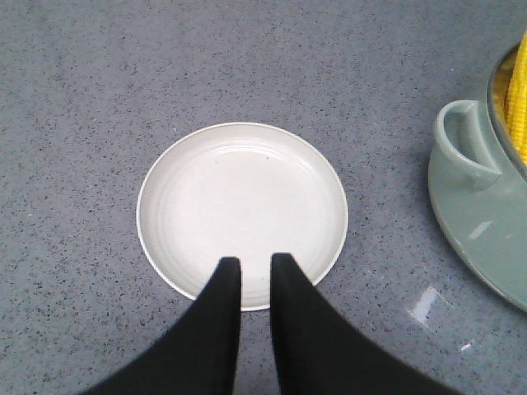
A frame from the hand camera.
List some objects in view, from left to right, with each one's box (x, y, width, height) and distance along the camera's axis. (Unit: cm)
- white plate: [137, 123, 210, 187]; 41.3 cm
- light green pot: [428, 47, 99, 264]; 31.1 cm

